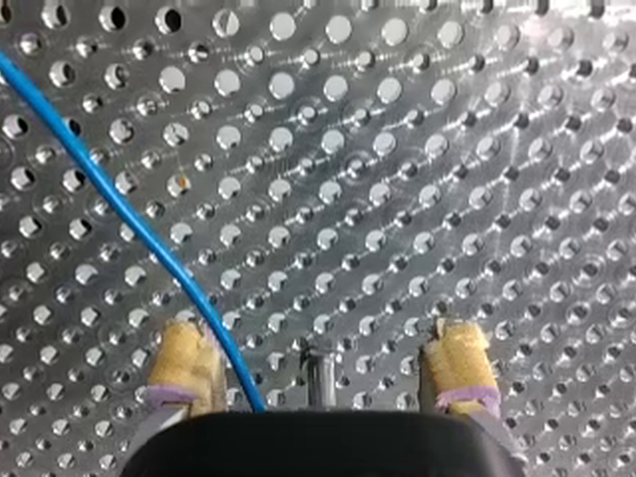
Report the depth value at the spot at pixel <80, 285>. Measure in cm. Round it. It's 25 centimetres away.
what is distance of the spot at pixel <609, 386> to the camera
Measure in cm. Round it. The camera is 27 centimetres from the spot at pixel <609, 386>.
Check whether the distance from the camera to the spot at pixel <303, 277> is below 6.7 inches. No.
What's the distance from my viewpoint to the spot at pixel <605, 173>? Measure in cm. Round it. It's roughly 24 centimetres from the lens.
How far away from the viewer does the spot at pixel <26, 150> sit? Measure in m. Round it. Roughly 0.23 metres from the viewpoint.
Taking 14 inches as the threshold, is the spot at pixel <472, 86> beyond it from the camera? No.
